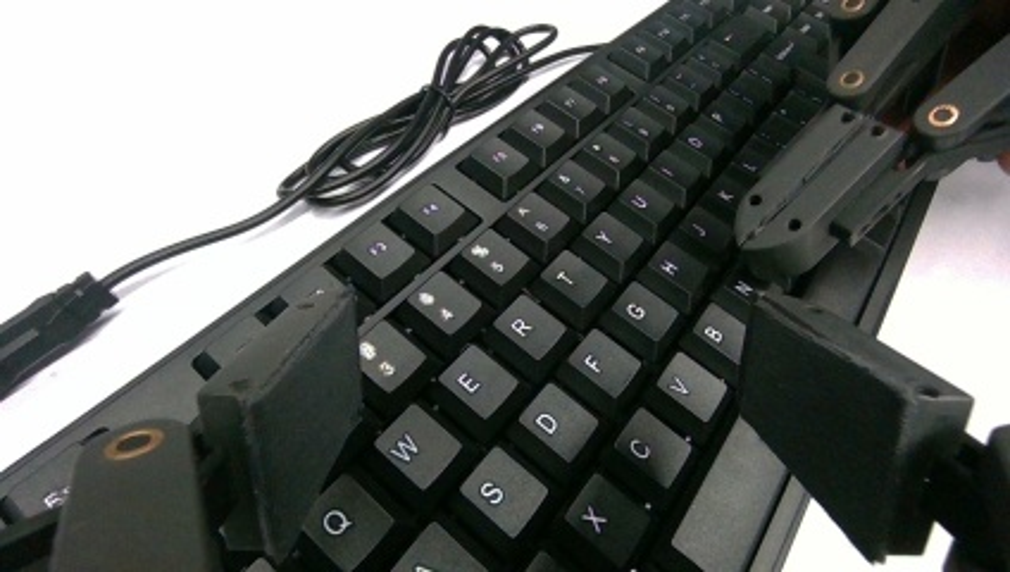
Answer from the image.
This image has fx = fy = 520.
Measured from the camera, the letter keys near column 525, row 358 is 12.1 cm away.
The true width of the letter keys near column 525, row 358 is 1.8 cm.
